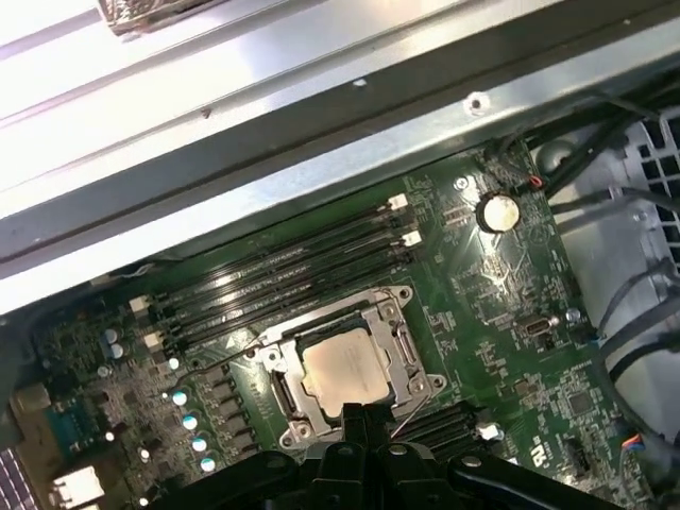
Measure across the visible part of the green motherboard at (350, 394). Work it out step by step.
Real size ≈ 28.6 cm
Edges: (120, 472), (585, 316)
Size in pixels = √((585 - 120)² + (472 - 316)²) = 490 px
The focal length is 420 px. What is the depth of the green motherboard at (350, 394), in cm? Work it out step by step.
Distance = focal length × real size / size in pixels = 420 × 28.6 / 490 = 24.5 cm
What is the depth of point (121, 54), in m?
0.256
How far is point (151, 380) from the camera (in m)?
0.244
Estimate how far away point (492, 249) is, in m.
0.244
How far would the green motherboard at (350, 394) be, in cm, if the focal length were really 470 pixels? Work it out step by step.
Distance = focal length × real size / size in pixels = 470 × 28.6 / 490 = 27.4 cm
